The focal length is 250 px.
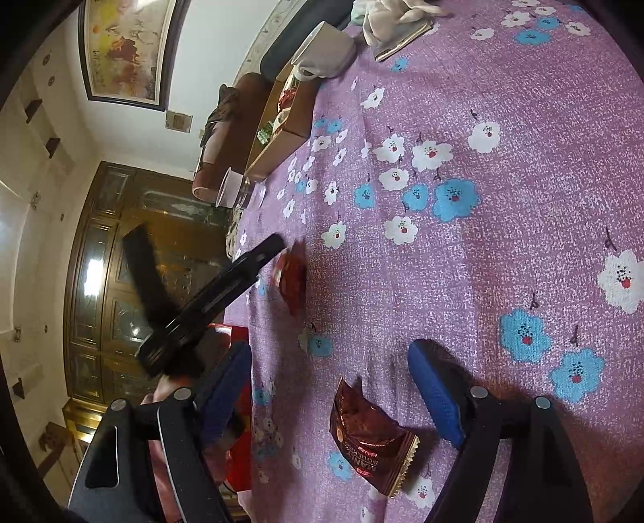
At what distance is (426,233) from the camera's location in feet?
0.394

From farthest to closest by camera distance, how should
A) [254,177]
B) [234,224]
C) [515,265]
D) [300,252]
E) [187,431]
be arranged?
[234,224]
[254,177]
[300,252]
[515,265]
[187,431]

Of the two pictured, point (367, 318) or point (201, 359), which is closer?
point (367, 318)

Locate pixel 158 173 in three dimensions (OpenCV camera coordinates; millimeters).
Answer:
(-2325, -1419, 2577)

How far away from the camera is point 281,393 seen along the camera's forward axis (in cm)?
22.6

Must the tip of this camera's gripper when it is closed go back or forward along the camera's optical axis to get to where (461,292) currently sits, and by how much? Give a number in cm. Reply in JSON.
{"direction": "back", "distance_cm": 2.9}

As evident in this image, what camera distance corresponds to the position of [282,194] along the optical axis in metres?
0.314

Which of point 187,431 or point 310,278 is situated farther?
point 310,278

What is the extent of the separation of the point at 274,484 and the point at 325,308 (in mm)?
222

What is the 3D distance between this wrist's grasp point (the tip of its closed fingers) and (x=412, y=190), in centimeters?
9.8

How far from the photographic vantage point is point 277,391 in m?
0.234

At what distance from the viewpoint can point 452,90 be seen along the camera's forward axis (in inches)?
4.30

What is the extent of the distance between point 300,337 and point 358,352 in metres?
0.077

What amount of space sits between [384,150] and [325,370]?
163 mm

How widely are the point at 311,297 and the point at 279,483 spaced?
0.213 m

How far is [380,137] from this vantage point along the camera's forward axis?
15.7 centimetres

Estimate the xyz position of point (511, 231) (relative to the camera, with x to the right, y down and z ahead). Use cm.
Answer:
(7.7, -1.9, 8.2)

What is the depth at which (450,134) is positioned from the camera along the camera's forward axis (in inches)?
4.39

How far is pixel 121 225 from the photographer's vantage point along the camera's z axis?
2304 millimetres

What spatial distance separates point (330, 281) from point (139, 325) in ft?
10.743

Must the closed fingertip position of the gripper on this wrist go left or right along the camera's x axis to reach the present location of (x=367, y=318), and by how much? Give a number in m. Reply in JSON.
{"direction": "right", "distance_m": 0.022}

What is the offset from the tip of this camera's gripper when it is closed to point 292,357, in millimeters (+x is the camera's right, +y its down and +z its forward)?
(-34, 38, 89)

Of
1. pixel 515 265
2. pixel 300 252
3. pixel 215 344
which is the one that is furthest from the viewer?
pixel 300 252

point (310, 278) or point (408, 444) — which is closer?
point (408, 444)

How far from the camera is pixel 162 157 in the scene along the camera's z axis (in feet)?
7.750

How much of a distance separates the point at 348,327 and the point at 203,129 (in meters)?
2.661

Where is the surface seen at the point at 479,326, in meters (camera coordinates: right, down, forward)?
(0.064, 0.021, 0.089)
